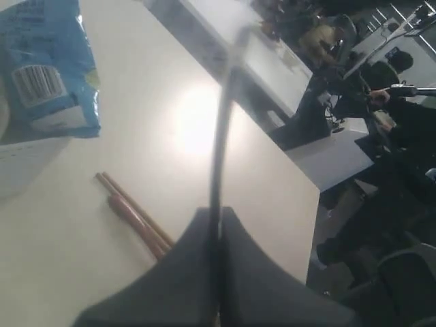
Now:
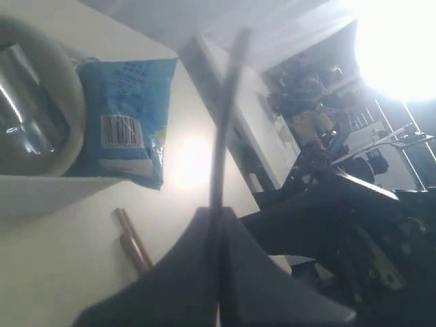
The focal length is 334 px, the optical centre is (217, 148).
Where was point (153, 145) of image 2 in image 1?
[81, 89]
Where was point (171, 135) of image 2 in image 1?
[150, 88]
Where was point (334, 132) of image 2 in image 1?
[341, 41]
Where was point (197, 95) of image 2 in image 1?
[175, 41]
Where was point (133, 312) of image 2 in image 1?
on the gripper
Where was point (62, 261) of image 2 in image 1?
[41, 237]
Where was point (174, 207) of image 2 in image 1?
[167, 158]
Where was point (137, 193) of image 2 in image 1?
[119, 153]
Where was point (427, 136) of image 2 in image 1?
out of view
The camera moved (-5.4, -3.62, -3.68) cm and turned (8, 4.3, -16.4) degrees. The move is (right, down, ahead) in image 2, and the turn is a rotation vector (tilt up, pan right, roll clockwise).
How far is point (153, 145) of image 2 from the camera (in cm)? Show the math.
Same point in image 1: (81, 89)
Lens distortion: small
Without the rotation = (81, 89) rotated by (-8, -4.3, 16.4) degrees = (71, 95)
Parallax in x = 71 - 153 = -82 px
Pixels from centre = 71 - 217 = -146 px
Depth = (focal length × move right - pixels from centre × move ahead) / parallax = (334 × (-5.4) - (-146) × (-3.68)) / (-82) = (-1803.6 - 537.28) / (-82) = -2340.88 / (-82) = 28.5 cm
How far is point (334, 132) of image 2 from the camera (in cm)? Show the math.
Same point in image 1: (341, 41)
Lens distortion: small
Without the rotation = (341, 41) rotated by (-8, -4.3, 16.4) degrees = (328, 125)
Parallax in y = 125 - 132 = -7 px, too small to triangulate
Depth by eye ≈ 218.6 cm
